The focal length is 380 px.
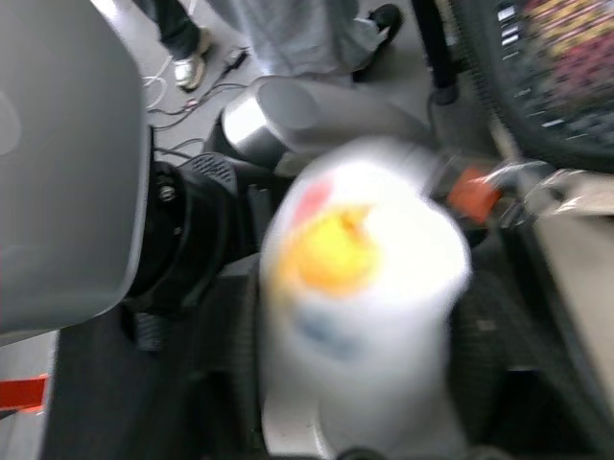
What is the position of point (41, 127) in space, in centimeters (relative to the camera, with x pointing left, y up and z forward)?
(7.6, 3.0, 10.9)

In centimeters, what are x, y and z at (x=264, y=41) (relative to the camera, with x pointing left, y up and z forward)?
(7.2, 35.4, 70.4)

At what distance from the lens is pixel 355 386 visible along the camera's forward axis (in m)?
0.07

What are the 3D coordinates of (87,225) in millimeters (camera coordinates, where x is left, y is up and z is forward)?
(68, 1, 120)

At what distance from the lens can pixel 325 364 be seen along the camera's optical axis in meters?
0.07

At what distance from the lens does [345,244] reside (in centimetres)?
6.7

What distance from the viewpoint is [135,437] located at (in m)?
0.06

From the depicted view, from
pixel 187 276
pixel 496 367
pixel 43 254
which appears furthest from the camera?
pixel 187 276

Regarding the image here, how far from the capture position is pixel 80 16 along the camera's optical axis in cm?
12.5

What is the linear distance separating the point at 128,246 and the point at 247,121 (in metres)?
0.18

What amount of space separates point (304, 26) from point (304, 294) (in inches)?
27.88

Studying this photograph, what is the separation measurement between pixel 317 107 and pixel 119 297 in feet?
0.68

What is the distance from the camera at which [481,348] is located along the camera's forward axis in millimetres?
66

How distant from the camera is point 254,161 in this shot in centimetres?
28.7

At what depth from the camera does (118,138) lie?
0.430 ft

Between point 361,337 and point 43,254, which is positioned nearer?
point 361,337

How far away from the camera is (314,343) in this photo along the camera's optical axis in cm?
7.0

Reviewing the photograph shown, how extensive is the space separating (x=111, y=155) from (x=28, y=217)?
0.112ft

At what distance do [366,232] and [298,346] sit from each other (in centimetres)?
2.6

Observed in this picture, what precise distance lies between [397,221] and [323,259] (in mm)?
15

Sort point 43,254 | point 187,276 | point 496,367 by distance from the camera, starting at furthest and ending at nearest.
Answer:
point 187,276 → point 43,254 → point 496,367

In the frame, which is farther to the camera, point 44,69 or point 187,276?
point 187,276

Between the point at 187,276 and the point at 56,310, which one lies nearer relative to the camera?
the point at 56,310
